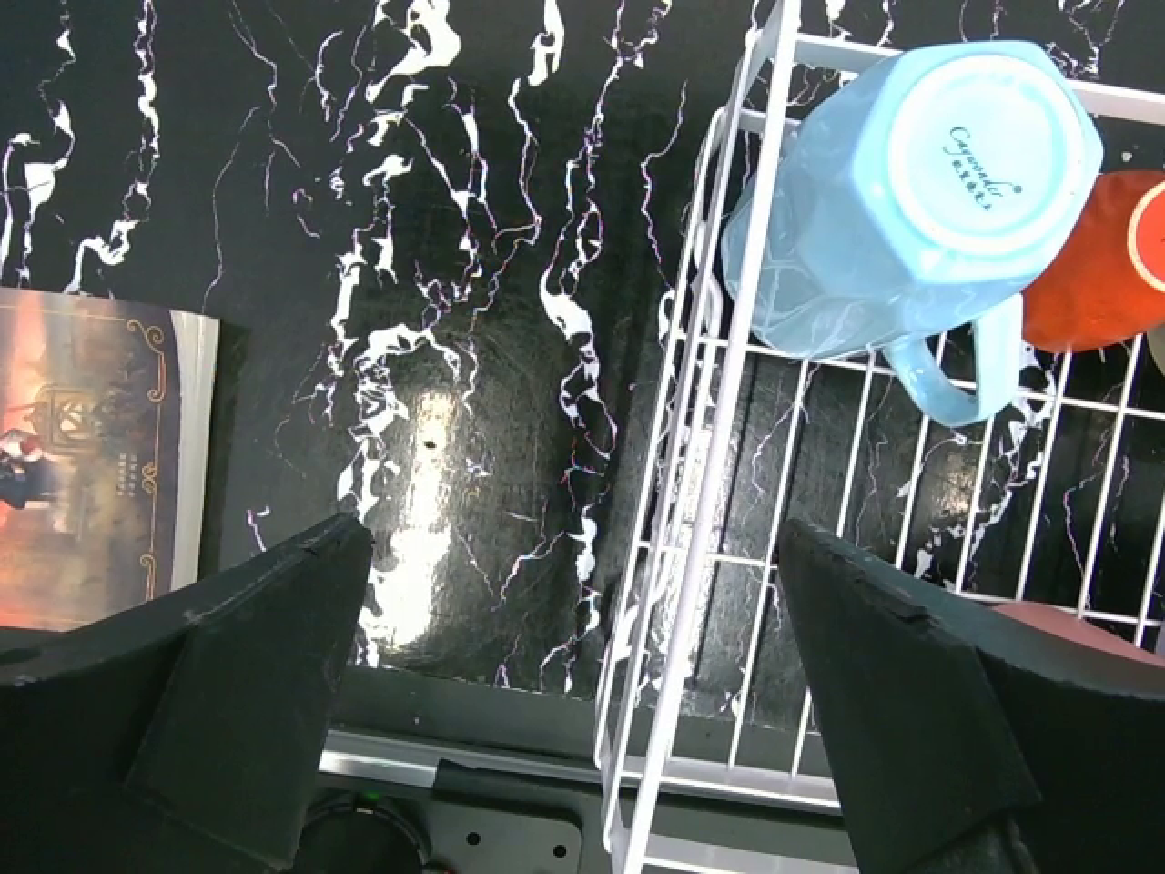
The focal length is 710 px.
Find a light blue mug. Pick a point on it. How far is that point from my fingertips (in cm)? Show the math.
Where the fingertips would meet: at (576, 536), depth ≈ 14.9 cm
Light blue mug: at (936, 182), depth ≈ 16.9 cm
Ahead = object depth - fingertip depth = 16.9 - 14.9 = 2.0 cm
Right of the fingertips ≈ 8.6 cm
Down from the fingertips ≈ -8.2 cm
Straight-line distance = √(ahead² + right² + down²) = √(2.0² + 8.6² + (-8.2)²) = 12.0 cm
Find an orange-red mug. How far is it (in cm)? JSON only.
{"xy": [1098, 295], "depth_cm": 23.9}
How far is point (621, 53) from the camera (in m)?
0.317
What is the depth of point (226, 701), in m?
0.090
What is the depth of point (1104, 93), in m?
0.215
